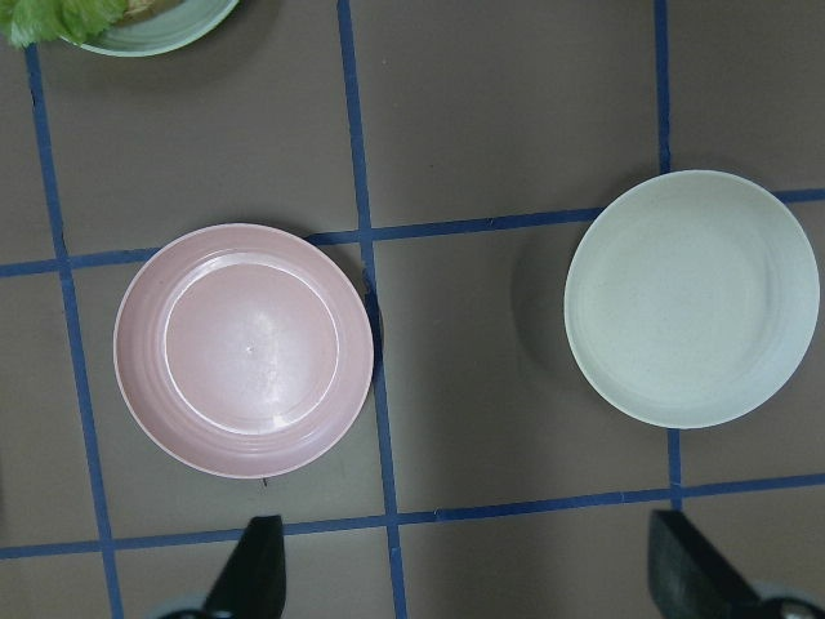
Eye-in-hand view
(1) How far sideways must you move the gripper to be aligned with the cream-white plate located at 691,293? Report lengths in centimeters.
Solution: 21.1 cm to the right
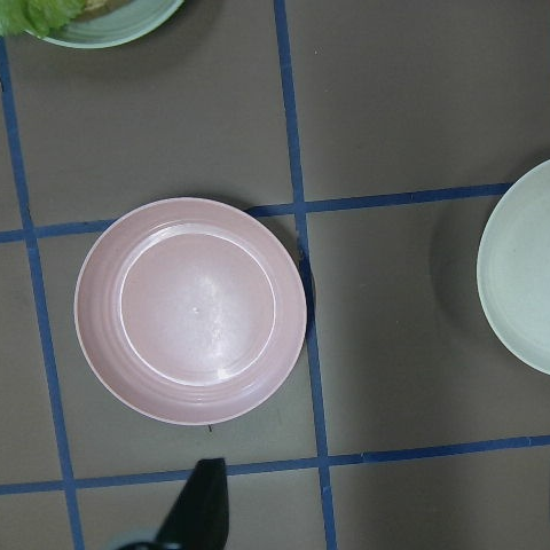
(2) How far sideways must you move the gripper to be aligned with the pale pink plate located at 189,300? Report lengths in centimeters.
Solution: 15.5 cm to the left
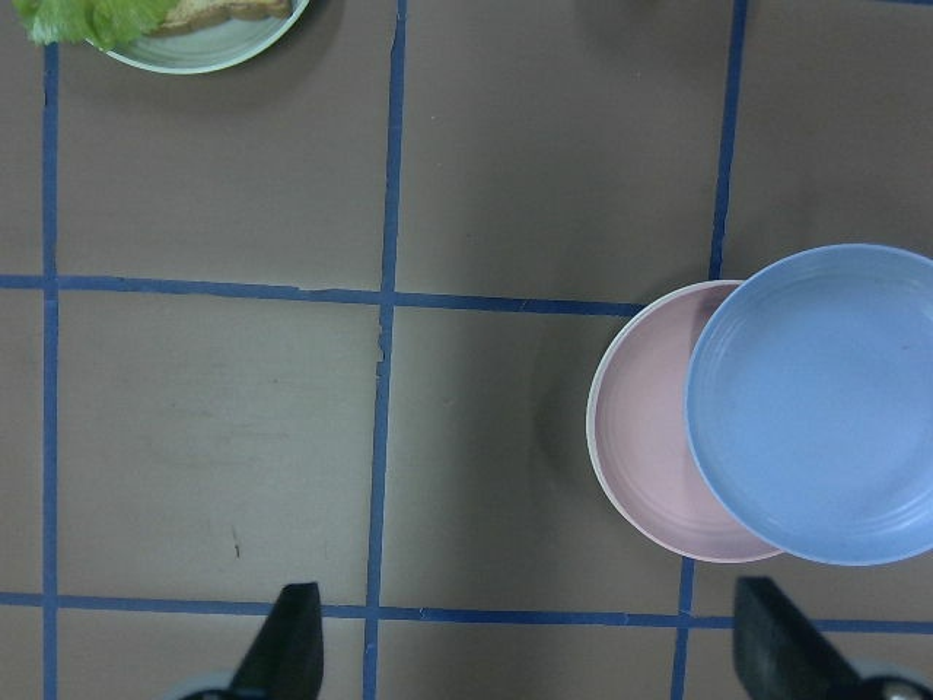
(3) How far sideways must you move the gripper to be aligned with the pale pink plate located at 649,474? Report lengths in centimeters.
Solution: 12.2 cm to the right
